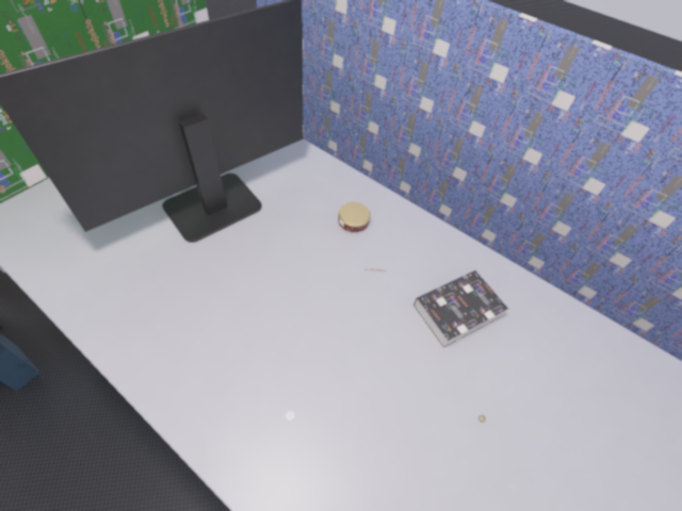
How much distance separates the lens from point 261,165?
1.219 m

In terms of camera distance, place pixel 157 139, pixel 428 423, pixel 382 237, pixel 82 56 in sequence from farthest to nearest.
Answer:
1. pixel 382 237
2. pixel 157 139
3. pixel 428 423
4. pixel 82 56

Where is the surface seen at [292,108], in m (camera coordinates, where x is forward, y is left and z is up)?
(1.048, 0.121, 0.369)

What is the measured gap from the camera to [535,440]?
2.658ft

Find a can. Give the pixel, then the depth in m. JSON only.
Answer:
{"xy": [354, 217], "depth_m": 1.075}

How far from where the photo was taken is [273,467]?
0.752 meters

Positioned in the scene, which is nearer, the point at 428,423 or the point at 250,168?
the point at 428,423

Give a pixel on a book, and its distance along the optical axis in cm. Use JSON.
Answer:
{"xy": [459, 308], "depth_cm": 93.4}

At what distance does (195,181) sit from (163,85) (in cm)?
25.4

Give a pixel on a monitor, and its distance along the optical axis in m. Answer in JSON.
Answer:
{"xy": [165, 117], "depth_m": 0.852}

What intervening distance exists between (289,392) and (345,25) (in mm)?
1026

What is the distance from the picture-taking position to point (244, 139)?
40.17 inches

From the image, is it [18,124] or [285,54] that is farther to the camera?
[285,54]

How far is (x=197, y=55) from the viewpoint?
2.648ft

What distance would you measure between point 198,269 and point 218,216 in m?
0.162

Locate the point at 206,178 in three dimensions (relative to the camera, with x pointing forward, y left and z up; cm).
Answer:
(99.0, 31.8, 18.2)

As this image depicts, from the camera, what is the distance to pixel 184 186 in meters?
1.002

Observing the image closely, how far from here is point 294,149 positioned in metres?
1.270

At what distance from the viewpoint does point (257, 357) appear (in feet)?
2.864

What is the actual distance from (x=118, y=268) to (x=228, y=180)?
0.364 m
